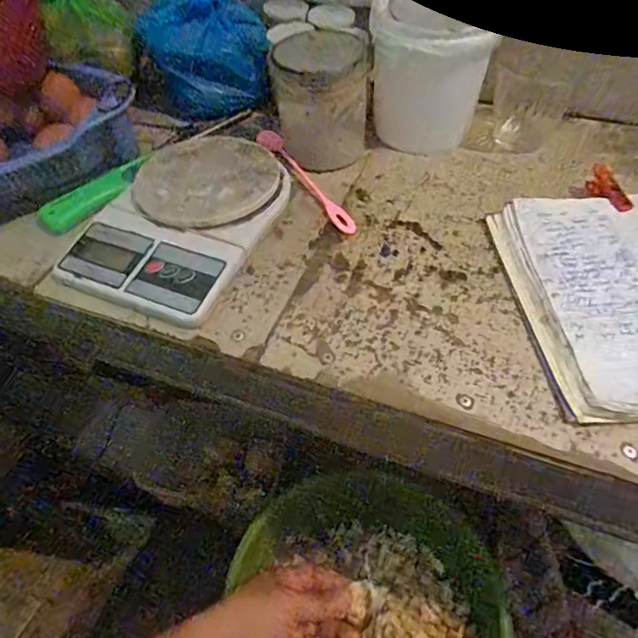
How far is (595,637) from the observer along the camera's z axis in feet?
1.86

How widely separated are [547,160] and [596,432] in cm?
31.2

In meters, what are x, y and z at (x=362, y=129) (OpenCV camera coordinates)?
(0.045, -0.197, 0.510)

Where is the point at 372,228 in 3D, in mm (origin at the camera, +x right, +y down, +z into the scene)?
(50, -84, 457)

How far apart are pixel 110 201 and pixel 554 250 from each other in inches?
15.89

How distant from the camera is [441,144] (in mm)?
524

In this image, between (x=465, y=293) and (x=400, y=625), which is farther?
(x=400, y=625)

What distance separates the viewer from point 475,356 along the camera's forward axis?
0.37 m

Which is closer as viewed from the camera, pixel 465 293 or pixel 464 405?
pixel 464 405

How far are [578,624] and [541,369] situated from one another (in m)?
0.41

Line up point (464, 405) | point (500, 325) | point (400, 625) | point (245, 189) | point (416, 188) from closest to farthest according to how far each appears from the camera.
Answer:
point (464, 405) < point (500, 325) < point (245, 189) < point (416, 188) < point (400, 625)

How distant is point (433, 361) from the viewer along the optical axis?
1.193 feet

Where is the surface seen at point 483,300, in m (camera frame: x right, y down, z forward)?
(0.133, -0.015, 0.399)

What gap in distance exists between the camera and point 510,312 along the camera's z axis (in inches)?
15.37

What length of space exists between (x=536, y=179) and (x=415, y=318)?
8.80 inches

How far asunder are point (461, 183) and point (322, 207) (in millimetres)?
144

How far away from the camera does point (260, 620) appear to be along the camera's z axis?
404 millimetres

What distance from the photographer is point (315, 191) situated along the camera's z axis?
0.49 meters

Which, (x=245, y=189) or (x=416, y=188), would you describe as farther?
(x=416, y=188)

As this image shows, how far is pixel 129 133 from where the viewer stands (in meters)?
0.50

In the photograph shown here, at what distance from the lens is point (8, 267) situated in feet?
1.50

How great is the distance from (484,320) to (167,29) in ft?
1.61

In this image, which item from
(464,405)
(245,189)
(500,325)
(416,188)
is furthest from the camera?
(416,188)
